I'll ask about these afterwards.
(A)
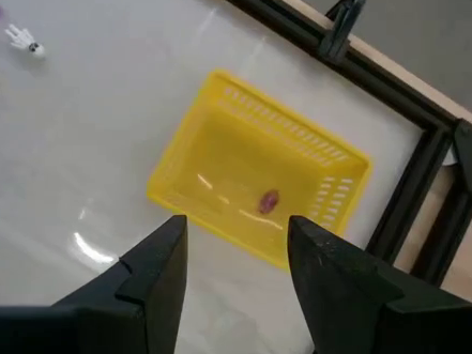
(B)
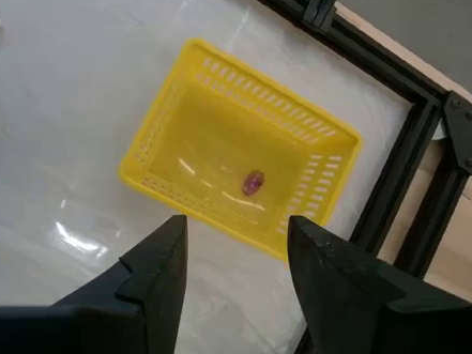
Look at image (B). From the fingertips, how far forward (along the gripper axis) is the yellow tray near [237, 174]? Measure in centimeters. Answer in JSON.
{"result_cm": 19.0}
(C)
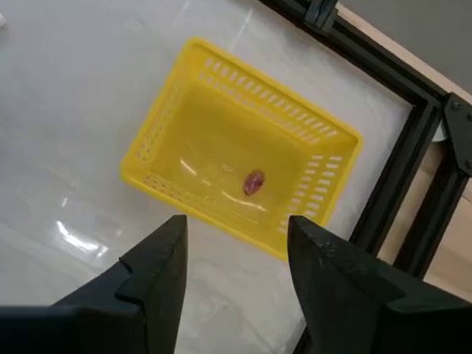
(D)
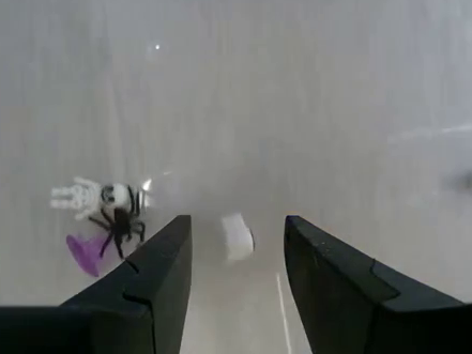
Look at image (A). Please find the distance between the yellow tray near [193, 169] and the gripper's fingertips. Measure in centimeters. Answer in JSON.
{"result_cm": 21.0}
